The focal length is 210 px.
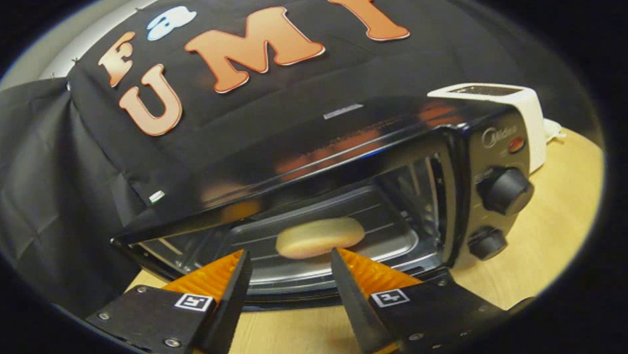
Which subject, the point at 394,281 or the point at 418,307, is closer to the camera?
the point at 418,307

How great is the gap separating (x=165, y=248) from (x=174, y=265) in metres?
0.030

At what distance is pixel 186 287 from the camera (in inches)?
3.18

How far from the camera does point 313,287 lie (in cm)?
20.4

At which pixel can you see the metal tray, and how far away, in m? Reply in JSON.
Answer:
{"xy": [388, 241], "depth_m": 0.189}

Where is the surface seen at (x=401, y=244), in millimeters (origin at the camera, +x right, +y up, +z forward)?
(84, -72, 181)

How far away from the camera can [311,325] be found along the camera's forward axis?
18.6 centimetres

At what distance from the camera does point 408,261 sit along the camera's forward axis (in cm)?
17.1

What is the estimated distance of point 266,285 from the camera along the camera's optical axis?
8.54 inches

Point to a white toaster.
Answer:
(533, 125)

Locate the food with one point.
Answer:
(319, 237)

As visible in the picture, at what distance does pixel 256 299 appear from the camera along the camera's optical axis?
221 millimetres

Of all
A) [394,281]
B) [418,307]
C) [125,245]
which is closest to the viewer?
[418,307]

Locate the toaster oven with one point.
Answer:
[323,187]

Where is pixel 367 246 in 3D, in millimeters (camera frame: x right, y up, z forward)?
(53, -78, 195)

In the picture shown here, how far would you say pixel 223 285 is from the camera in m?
0.092

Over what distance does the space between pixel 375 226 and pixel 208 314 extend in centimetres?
18.7

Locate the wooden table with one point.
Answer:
(548,241)

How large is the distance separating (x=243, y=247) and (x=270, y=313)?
120mm

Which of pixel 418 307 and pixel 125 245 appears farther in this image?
pixel 125 245

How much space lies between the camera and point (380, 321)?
0.193 ft

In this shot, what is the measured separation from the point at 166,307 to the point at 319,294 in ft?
0.607
